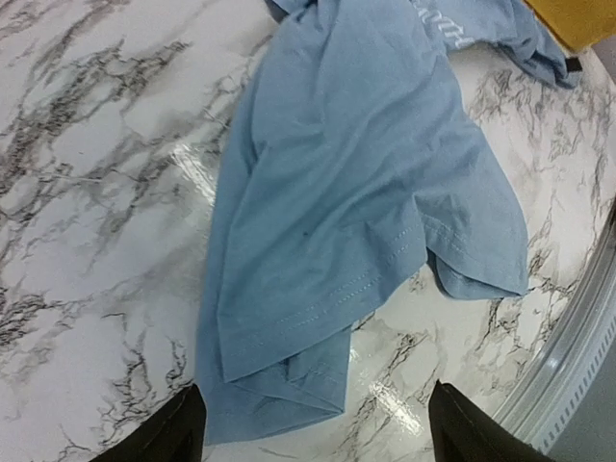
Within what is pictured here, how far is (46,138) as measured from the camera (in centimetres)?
16.8

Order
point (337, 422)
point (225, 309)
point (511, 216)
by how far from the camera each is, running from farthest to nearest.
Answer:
point (511, 216)
point (337, 422)
point (225, 309)

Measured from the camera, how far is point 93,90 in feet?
0.584

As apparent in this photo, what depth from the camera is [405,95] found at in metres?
0.185

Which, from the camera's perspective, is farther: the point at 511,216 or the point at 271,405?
the point at 511,216

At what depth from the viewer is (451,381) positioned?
0.214 meters

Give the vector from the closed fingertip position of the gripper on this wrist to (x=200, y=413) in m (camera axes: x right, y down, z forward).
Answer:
(-0.038, 0.004, -0.002)

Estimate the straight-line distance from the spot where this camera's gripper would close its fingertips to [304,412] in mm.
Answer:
103

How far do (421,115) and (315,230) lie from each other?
104mm

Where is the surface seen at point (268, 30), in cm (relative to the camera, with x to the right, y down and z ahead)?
(-3.5, -15.7, 21.1)

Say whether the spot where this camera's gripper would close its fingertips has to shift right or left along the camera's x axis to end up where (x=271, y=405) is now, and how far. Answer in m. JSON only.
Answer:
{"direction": "left", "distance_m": 0.026}

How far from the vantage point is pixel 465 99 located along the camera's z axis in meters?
0.244

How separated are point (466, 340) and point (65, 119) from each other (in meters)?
0.335

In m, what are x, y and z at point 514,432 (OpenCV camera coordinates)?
(0.187, 0.181, 0.225)

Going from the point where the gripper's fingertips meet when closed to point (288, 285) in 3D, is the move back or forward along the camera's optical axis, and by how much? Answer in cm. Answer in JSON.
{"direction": "forward", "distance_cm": 8.2}

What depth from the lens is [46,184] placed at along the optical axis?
0.543ft

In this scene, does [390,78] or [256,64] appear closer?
[390,78]

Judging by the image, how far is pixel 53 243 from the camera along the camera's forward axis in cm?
16.4

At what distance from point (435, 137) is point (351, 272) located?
10.9cm

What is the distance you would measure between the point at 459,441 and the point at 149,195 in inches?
7.77

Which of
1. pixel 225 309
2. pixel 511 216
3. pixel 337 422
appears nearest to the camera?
pixel 225 309

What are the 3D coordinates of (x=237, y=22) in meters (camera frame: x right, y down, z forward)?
(-0.059, -0.164, 0.206)

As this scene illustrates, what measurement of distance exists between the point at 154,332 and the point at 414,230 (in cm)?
16.1

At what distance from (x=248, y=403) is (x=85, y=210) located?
0.516 ft

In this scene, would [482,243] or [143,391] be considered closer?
[143,391]

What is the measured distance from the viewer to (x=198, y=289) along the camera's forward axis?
0.602ft

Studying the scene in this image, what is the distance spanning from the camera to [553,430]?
0.238 m
